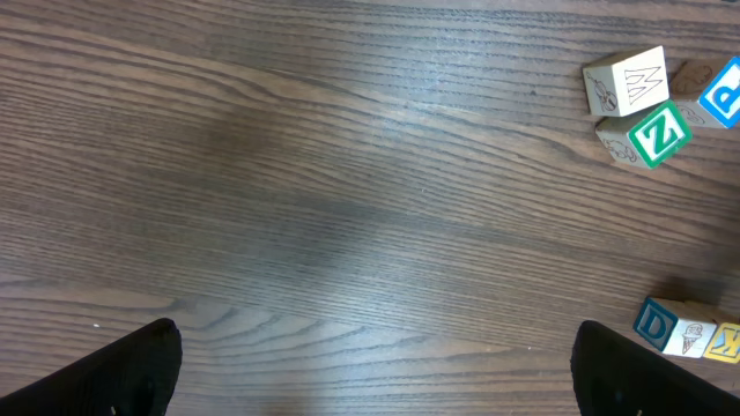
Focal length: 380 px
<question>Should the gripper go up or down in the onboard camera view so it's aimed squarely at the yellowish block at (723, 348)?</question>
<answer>down</answer>
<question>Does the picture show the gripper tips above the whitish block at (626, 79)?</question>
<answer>no</answer>
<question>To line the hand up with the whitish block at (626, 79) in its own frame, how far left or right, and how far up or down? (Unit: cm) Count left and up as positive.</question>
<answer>[-14.2, 4.6]</answer>
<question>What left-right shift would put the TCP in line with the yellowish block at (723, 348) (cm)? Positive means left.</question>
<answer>-25.1</answer>
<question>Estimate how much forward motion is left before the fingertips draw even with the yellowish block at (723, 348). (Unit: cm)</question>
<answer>12.4</answer>
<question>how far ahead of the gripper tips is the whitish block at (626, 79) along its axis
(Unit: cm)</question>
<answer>14.7</answer>
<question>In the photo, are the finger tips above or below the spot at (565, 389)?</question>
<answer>above</answer>
